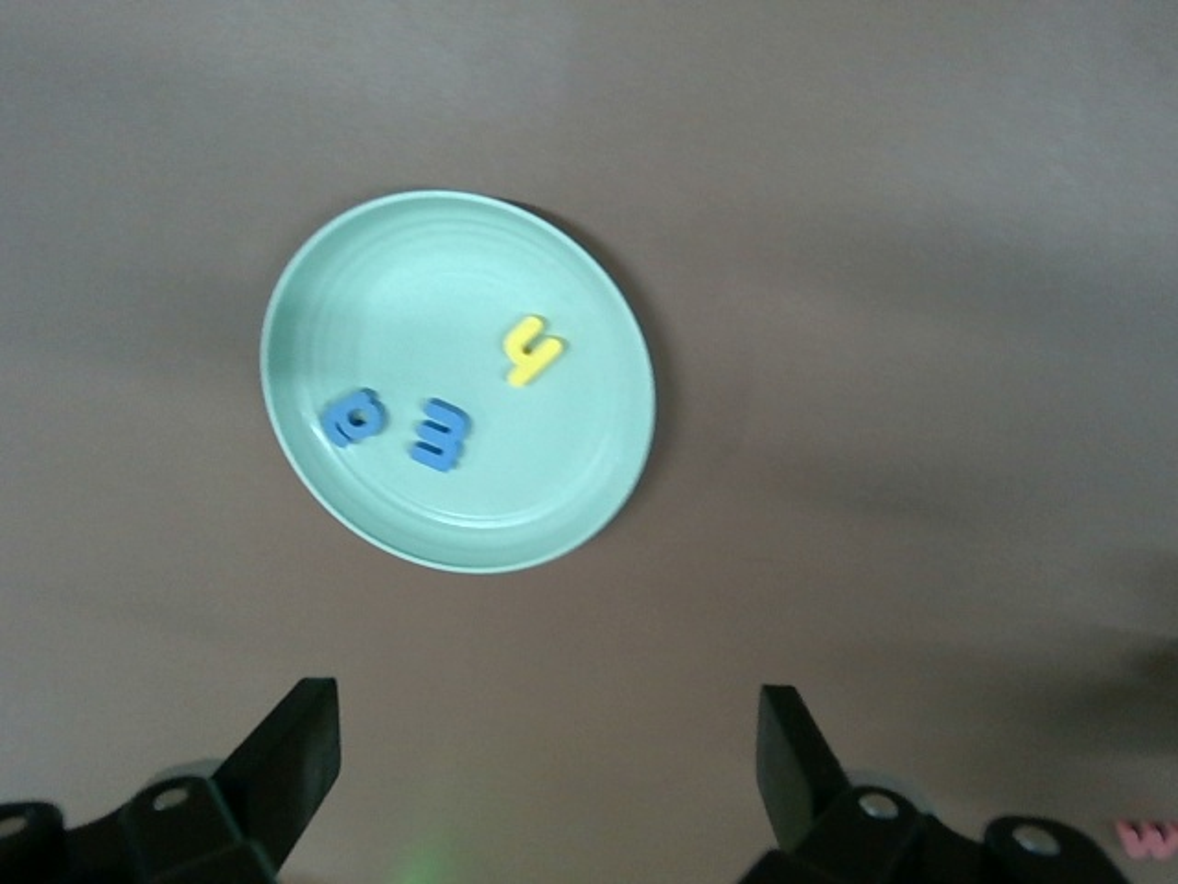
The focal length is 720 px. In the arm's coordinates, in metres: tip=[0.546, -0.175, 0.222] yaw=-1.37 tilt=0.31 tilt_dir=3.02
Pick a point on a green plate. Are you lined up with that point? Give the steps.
Green plate: pixel (332, 279)
Spot straight below the gripper: (614, 415)
Error right in the image ≈ -0.139 m
Error up in the image ≈ 0.069 m
Image right, in the arm's axes = (cos(yaw), sin(yaw)) = (cos(-1.37), sin(-1.37)) = (0.199, -0.980)
Image up, in the arm's axes = (-sin(yaw), cos(yaw)) = (0.980, 0.199)
Move = error right · image right + error up · image up = -0.139 · (0.199, -0.980) + 0.069 · (0.980, 0.199) = (0.040, 0.150) m
New position = tip + move = (0.546, -0.175) + (0.040, 0.150) = (0.586, -0.025) m
Distance to move = √(0.040² + 0.150²) = 0.155 m
Lined up (within 0.02 m)? 0.155 ≥ 0.02, so no
